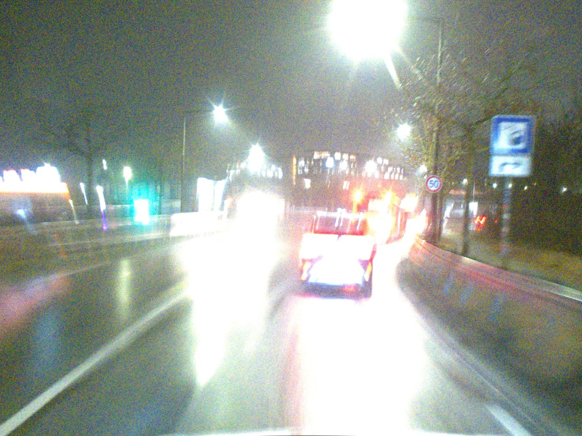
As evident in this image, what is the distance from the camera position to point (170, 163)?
38599 mm

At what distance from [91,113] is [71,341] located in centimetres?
2040

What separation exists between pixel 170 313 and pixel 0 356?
3.18m

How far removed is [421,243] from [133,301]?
10.8 metres

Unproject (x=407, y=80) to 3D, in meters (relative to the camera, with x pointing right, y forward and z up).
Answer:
(2.67, 13.31, 3.00)

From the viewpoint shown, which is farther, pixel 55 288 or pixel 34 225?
pixel 34 225

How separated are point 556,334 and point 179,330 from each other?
484cm

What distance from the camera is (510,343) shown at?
688 cm

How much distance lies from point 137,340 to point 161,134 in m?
32.5

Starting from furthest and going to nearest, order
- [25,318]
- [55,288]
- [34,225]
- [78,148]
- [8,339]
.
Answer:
[34,225] > [78,148] > [55,288] > [25,318] > [8,339]

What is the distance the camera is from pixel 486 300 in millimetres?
10362

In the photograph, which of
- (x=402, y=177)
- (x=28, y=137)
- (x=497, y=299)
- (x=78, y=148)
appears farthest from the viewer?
(x=78, y=148)

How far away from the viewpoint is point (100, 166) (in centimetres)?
2584

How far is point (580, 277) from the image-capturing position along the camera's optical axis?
1564 cm

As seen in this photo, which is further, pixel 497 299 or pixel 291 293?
pixel 291 293

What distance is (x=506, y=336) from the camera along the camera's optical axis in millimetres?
7258

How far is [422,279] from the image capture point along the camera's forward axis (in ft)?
47.2

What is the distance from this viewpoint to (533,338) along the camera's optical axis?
7297 millimetres

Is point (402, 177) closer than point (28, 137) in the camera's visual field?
Yes

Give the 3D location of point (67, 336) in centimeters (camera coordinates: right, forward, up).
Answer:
(-284, 753, -143)

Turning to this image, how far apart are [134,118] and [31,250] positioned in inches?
328

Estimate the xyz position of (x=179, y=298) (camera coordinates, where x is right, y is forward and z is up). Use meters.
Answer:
(-2.03, 10.77, -1.41)

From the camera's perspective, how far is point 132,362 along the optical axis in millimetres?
6327
